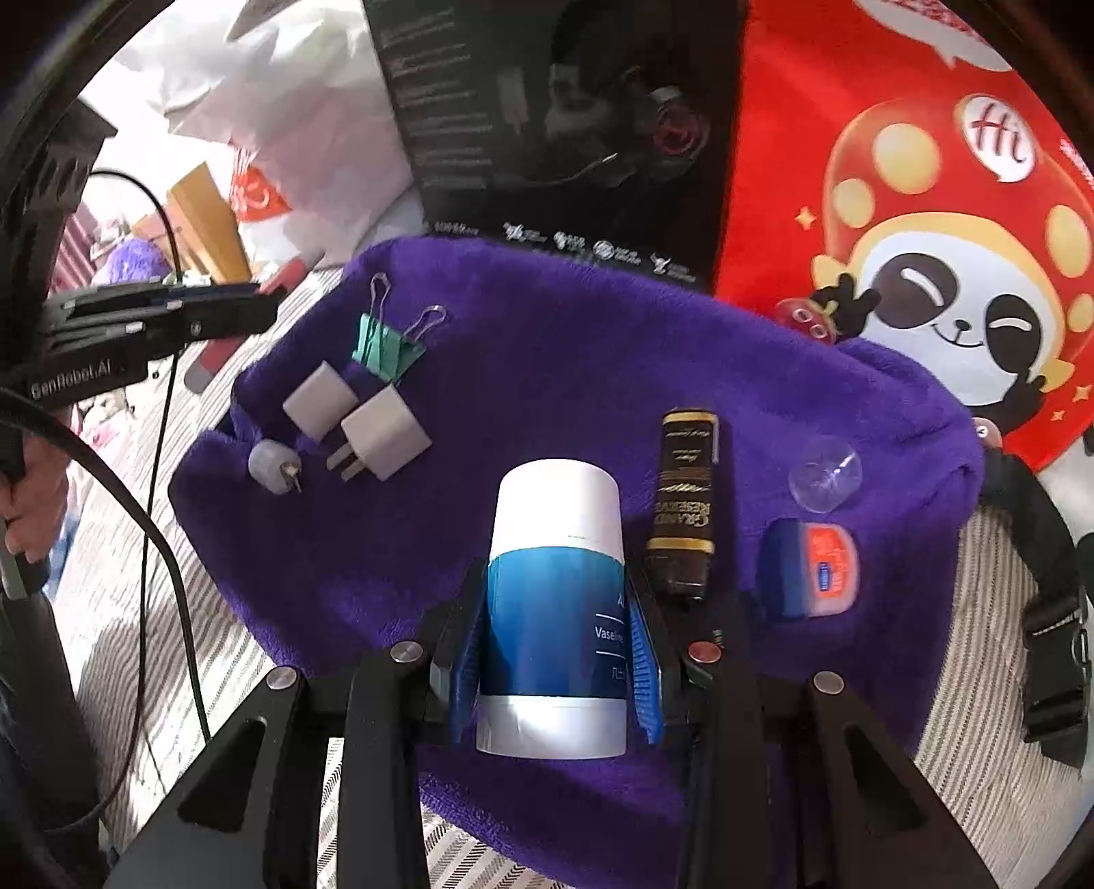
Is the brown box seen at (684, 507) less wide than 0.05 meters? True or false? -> True
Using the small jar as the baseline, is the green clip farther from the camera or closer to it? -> Farther
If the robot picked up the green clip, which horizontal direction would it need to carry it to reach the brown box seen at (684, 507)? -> Right
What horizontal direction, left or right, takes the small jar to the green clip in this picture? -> Left
